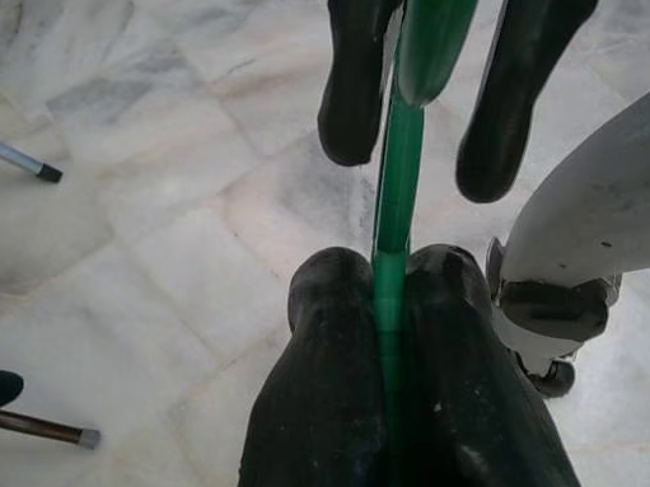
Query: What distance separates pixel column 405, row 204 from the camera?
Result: approx. 0.09 meters
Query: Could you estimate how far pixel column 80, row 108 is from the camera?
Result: approx. 0.97 meters
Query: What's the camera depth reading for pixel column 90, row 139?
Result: approx. 0.94 meters
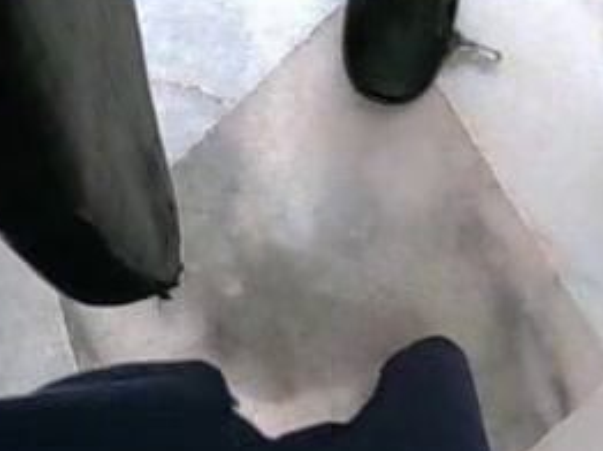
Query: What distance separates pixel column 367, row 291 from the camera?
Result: approx. 0.61 meters
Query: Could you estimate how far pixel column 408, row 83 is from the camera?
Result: approx. 0.60 meters
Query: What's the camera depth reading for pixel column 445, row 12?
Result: approx. 0.58 meters
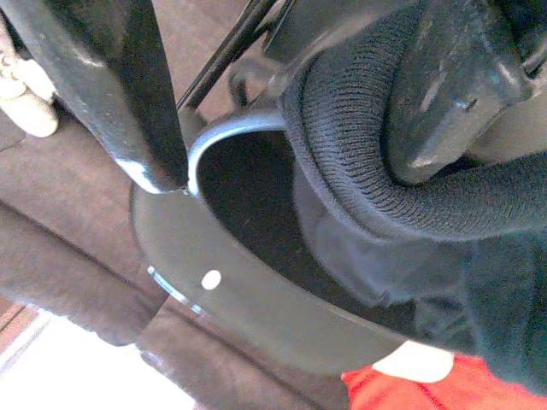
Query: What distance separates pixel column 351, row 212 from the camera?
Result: approx. 0.09 meters
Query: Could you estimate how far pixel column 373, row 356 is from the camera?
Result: approx. 0.45 meters
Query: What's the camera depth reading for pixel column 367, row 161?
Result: approx. 0.08 meters
